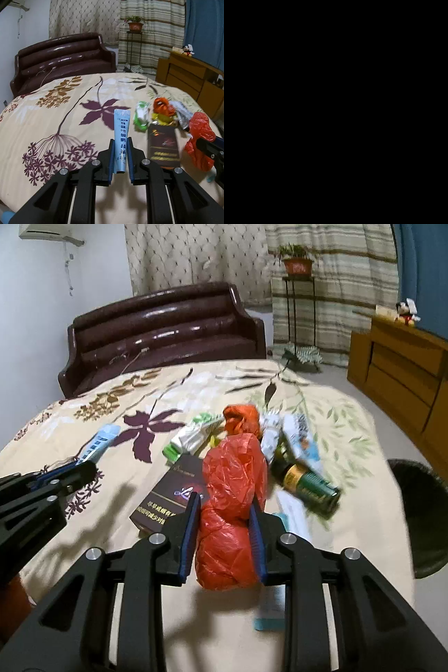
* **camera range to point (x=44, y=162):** 147 millimetres.
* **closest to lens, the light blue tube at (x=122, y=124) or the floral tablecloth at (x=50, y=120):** The light blue tube.
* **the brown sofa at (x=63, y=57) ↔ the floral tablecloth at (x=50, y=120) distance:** 1996 millimetres.
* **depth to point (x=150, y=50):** 1849 millimetres.
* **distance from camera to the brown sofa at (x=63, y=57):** 1708 millimetres.
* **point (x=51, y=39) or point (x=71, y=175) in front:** Point (x=71, y=175).
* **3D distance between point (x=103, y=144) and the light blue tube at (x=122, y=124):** 77 millimetres.
